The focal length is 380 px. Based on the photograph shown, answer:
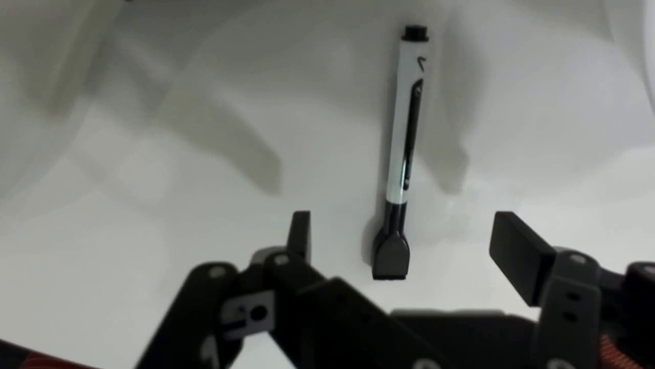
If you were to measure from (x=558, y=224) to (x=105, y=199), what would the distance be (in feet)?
0.741

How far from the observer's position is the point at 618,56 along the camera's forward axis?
15.0 cm

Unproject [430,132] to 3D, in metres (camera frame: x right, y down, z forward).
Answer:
(0.044, -0.023, 0.167)

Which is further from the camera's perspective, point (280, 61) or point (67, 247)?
point (67, 247)

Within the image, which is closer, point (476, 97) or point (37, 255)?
point (476, 97)

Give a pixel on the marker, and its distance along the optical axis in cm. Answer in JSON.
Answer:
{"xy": [406, 128], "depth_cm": 16.3}

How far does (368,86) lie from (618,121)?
4.47 inches

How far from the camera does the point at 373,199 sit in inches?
7.21

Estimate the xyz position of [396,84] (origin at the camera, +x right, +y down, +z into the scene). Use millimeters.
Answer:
(27, -42, 155)

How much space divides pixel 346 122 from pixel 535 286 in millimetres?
95

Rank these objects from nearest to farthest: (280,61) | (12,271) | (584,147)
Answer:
(280,61) < (584,147) < (12,271)

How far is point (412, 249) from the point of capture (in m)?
0.201

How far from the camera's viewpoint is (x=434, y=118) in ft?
0.535

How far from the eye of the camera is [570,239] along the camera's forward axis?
0.203m

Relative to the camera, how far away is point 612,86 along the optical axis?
158 millimetres

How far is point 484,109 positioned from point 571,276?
7.9 centimetres

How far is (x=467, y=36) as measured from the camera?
5.77 inches

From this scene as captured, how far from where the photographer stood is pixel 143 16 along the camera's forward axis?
5.44 inches
